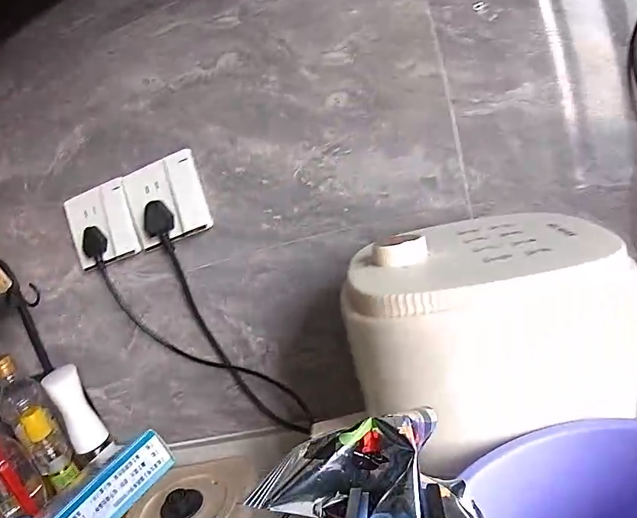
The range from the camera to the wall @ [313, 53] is 440 millimetres.
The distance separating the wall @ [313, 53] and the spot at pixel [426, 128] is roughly 134 millimetres.
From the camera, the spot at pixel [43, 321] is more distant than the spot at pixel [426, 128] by 106 millimetres.
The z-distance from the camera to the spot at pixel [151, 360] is 542 millimetres.
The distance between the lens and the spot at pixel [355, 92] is 445 millimetres.
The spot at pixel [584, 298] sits 230 millimetres from the camera.
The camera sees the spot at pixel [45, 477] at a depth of 470 millimetres.
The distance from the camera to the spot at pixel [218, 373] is 534 millimetres.
